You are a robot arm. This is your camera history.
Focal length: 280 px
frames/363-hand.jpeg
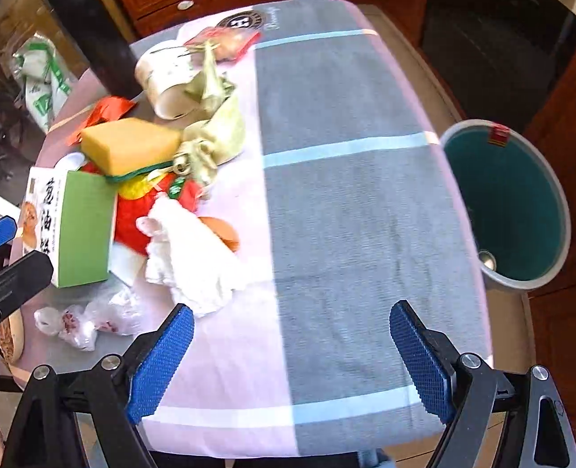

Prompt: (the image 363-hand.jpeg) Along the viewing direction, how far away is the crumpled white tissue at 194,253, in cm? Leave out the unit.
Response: 17.8

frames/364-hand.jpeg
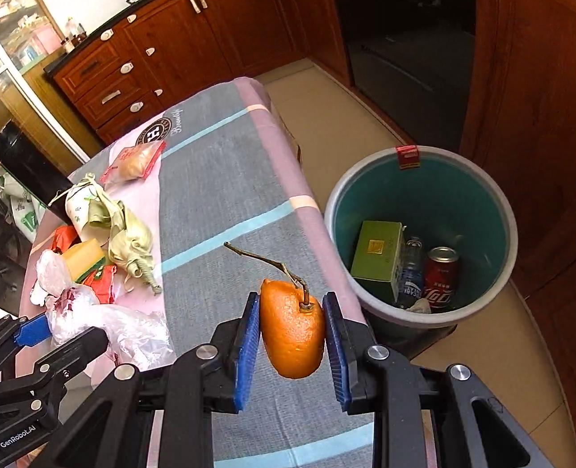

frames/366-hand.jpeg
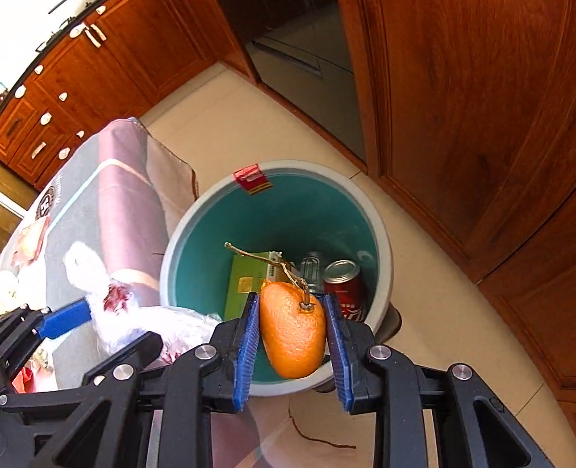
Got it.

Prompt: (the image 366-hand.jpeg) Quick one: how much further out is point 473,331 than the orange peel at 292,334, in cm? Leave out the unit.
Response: 39.3

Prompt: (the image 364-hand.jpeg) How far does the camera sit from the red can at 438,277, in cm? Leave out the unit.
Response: 40.2

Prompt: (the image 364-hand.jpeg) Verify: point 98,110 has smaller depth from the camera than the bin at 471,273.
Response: no

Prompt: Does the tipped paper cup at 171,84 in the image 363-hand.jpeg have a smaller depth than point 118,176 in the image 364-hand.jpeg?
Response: yes

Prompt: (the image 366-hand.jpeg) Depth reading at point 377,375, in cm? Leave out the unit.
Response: 7.0

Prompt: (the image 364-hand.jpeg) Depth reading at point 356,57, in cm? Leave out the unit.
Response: 81.7

